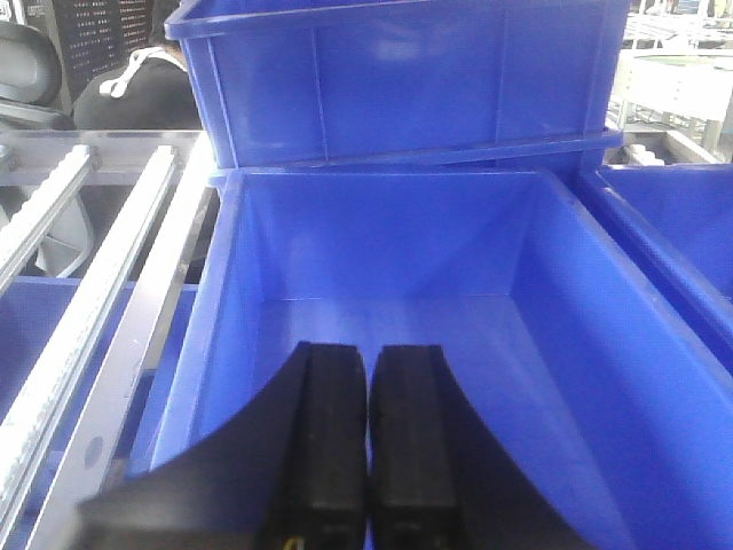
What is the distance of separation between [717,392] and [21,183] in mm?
1095

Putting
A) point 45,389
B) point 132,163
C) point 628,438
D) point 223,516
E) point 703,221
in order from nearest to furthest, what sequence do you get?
point 223,516 < point 628,438 < point 45,389 < point 703,221 < point 132,163

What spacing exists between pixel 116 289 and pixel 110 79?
2.303ft

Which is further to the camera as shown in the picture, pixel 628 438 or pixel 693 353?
pixel 628 438

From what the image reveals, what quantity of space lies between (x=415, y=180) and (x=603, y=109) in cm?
21.6

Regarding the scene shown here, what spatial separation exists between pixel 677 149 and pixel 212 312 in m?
1.01

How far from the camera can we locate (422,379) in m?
0.10

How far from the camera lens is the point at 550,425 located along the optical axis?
1.743 ft

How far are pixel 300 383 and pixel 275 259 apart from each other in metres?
0.55

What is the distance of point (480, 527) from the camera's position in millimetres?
67

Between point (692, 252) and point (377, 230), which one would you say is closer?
point (377, 230)

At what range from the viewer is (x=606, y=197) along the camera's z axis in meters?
0.57

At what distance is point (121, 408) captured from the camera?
1.660 feet

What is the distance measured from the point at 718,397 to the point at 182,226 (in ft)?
2.06

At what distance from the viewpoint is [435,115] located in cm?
59.9

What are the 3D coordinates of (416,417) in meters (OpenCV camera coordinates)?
(0.011, 0.027, 0.092)

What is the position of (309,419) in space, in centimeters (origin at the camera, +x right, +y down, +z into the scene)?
(-0.7, 2.8, 9.2)

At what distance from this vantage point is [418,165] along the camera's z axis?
617 millimetres

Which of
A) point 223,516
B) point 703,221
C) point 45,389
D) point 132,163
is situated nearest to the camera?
point 223,516

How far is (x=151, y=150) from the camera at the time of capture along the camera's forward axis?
1040 millimetres

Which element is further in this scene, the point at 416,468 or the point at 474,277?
the point at 474,277

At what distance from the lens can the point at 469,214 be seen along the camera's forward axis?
0.63 m

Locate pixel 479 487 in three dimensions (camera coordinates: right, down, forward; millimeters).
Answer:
(17, 32, 75)
